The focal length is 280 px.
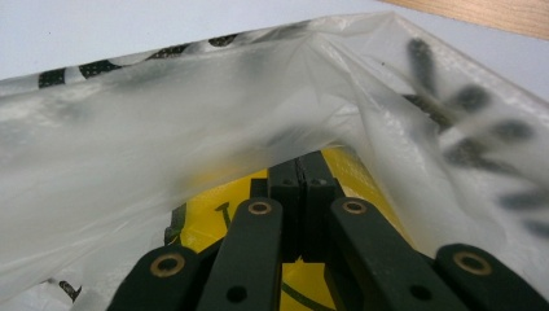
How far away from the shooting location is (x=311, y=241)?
82 mm

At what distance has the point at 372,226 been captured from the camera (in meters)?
0.07

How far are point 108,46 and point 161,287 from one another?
0.534ft

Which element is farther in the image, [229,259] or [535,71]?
[535,71]

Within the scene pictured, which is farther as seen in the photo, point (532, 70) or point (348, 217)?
point (532, 70)

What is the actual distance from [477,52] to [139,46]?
172mm

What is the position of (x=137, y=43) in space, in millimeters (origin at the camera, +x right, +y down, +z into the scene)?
(-78, -65, 161)

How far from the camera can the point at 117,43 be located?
0.538 ft

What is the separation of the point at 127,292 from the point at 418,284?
5.2cm

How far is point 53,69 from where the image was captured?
0.17 meters

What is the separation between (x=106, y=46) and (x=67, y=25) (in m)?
0.04

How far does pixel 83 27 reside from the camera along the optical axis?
0.17 metres

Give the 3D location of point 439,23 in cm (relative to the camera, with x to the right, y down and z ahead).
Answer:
(7.9, -6.3, 13.3)

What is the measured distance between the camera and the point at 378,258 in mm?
57

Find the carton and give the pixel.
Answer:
[214,207]

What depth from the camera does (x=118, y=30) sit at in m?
0.17

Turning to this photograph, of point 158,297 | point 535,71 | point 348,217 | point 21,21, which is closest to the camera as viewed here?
point 158,297

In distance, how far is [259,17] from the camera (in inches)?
5.78
